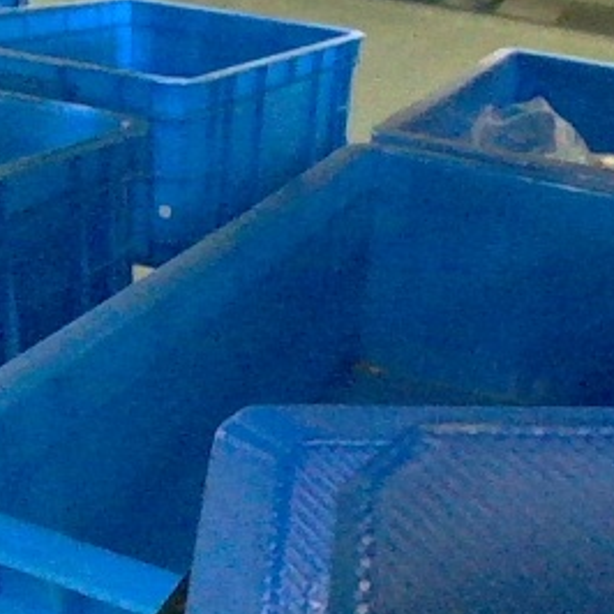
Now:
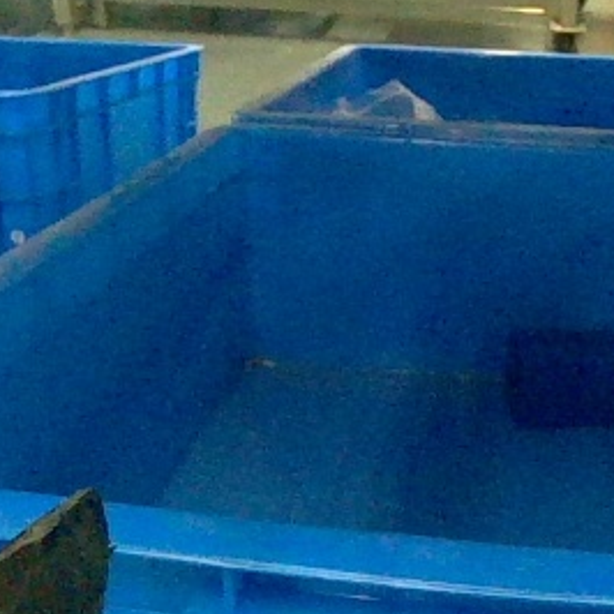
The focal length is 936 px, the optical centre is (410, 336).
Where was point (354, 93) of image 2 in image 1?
[501, 102]
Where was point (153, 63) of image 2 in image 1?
[313, 51]
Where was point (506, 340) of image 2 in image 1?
[603, 386]
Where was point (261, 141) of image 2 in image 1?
[395, 163]
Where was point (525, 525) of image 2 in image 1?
hidden
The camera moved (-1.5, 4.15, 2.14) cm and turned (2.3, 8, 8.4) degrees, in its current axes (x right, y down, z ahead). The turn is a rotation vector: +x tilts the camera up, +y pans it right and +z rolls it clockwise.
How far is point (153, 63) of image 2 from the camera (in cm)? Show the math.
In image 1: (313, 51)
Lens distortion: small
With the camera's turn undone = (313, 51) rotated by (-2.3, -8, -8.4) degrees = (141, 111)
Shift in y = 111 − 63 = 48 px
Pixels from centre = 111 − 336 = -225 px
Depth = (focal length × move down − pixels from centre × move ahead) / shift = (936 × 4.15 − (-225) × 2.14) / 48 = (3884.4 − (-481.5)) / 48 = 4365.9 / 48 = 91.0 cm
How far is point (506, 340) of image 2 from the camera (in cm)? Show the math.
In image 1: (603, 386)
Lens distortion: small
With the camera's turn undone = (603, 386) rotated by (-2.3, -8, -8.4) degrees = (478, 404)
Shift in y = 404 − 340 = 64 px
Pixels from centre = 404 − 336 = 68 px
Depth = (focal length × move down − pixels from centre × move ahead) / shift = (936 × 4.15 − 68 × 2.14) / 64 = (3884.4 − 145.52) / 64 = 3738.88 / 64 = 58.4 cm
